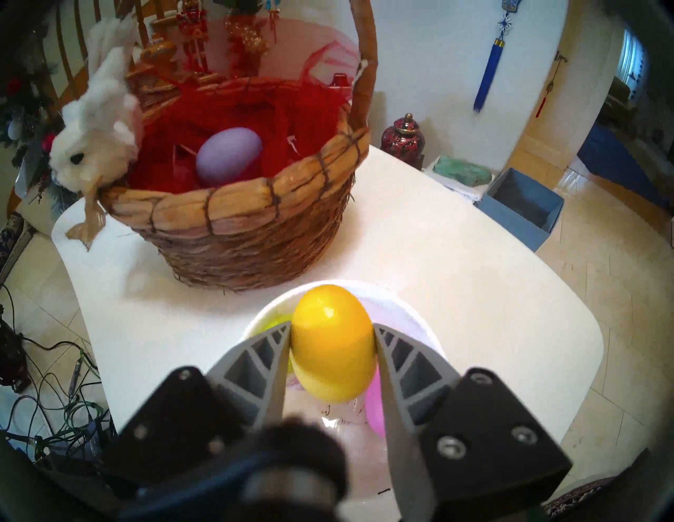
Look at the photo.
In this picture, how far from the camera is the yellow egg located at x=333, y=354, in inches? 4.3 inches
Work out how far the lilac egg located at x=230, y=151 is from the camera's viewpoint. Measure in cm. 17.7 centimetres
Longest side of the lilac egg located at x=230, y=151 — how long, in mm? 54 millimetres
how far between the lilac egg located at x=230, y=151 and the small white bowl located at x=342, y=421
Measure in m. 0.208 metres
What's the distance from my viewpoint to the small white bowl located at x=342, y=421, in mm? 171 millimetres
